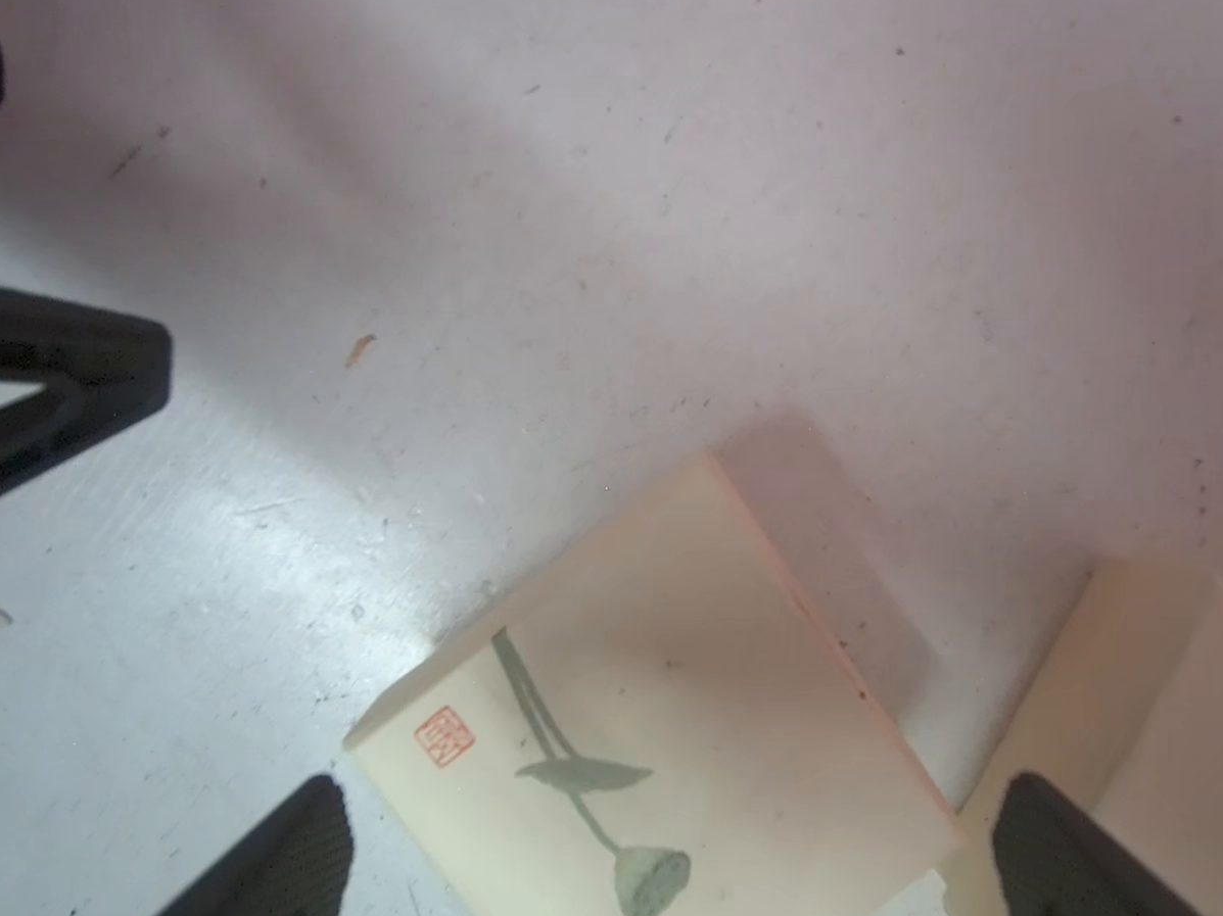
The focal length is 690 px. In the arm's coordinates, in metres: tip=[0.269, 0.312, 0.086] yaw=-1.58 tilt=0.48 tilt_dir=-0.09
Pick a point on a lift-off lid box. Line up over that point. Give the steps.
Lift-off lid box: at (653, 746)
Going straight down, the gripper lands at: (669, 708)
Gap right in the picture ≈ -0.004 m
Gap up in the picture ≈ -0.007 m
Picture right, in the arm's axes = (cos(yaw), sin(yaw)) = (cos(-1.58), sin(-1.58)) = (-0.009, -1.000)
Picture up, in the arm's axes = (-sin(yaw), cos(yaw)) = (1.000, -0.009)
Move = gap right * picture right + gap up * picture up = -0.004 * (-0.009, -1.000) + (-0.007) * (1.000, -0.009) = (-0.007, 0.004) m
Goal = tip + move = (0.269, 0.312) + (-0.007, 0.004) = (0.262, 0.316) m
Length of the move = sqrt((-0.007)^2 + 0.004^2) = 0.008 m
Lined up already (within 0.02 m)? 0.008 < 0.02, so yes
